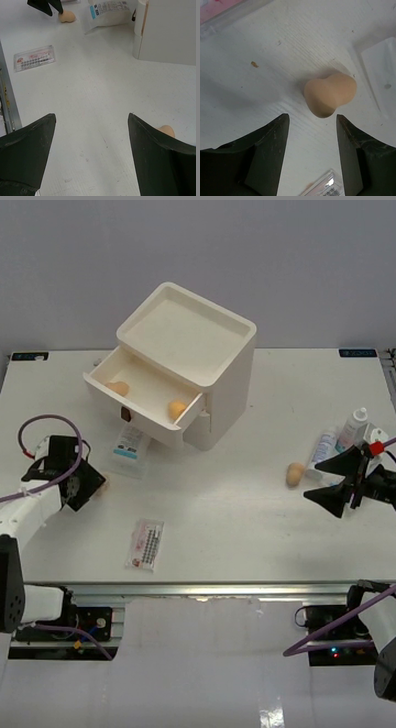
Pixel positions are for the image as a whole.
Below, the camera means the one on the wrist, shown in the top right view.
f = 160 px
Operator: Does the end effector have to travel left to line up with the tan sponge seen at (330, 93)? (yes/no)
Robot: No.
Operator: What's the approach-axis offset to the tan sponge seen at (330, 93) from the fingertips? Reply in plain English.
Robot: Close to 13 millimeters.
